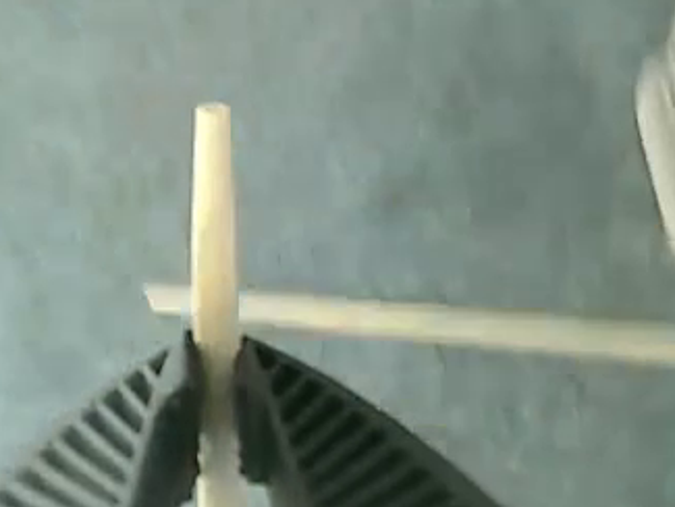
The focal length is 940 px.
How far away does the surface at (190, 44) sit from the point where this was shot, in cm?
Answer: Somewhere near 34.5 centimeters.
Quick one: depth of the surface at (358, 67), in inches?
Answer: Its depth is about 13.0 inches.
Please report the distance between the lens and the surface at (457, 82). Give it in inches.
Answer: 12.7 inches or so.
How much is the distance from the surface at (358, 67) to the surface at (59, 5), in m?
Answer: roughly 0.125 meters
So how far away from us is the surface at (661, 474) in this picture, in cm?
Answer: It's 28.5 centimeters away.
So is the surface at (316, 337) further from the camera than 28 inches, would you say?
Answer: no
